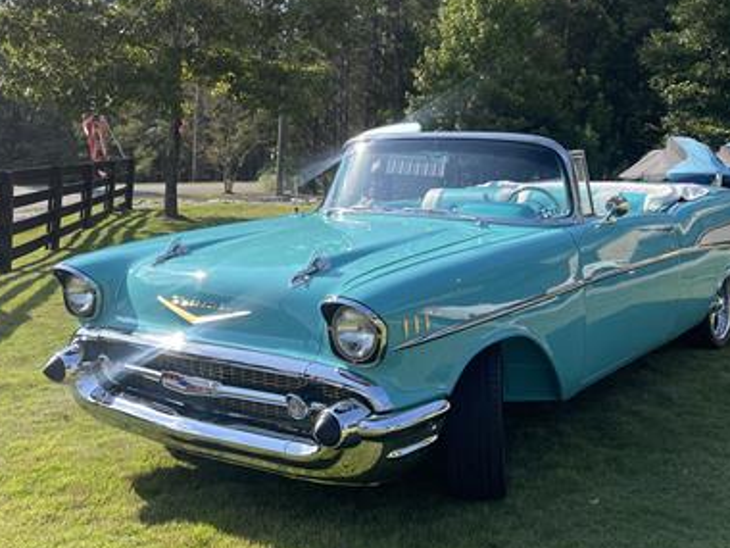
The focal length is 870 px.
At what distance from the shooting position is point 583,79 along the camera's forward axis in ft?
97.2

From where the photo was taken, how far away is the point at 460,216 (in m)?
4.48

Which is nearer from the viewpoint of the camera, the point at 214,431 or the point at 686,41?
the point at 214,431

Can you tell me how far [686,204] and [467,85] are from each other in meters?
21.5

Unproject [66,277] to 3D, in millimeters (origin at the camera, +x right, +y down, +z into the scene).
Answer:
(-1366, 13, 4070)

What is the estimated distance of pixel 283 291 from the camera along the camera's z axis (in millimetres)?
3398

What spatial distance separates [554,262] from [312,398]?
140cm

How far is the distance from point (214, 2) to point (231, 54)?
1153 millimetres

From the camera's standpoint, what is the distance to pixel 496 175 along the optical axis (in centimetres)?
463

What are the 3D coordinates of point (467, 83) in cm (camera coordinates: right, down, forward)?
(316, -585, 2634)

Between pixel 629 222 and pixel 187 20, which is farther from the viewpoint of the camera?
pixel 187 20

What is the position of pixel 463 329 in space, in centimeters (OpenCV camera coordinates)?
(39, 22, 347)

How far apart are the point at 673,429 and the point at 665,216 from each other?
1288mm

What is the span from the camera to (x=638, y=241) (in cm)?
484

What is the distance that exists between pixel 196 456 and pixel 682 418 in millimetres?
2692

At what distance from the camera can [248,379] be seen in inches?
134

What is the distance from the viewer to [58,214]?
1195 centimetres

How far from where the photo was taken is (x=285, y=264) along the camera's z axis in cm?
366

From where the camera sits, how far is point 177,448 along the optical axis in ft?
11.9

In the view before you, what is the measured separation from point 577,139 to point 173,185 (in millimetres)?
14437

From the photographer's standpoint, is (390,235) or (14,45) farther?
(14,45)

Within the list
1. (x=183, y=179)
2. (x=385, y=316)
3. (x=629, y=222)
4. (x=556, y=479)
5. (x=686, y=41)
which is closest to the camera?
(x=385, y=316)

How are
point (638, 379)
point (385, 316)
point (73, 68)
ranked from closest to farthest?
point (385, 316)
point (638, 379)
point (73, 68)
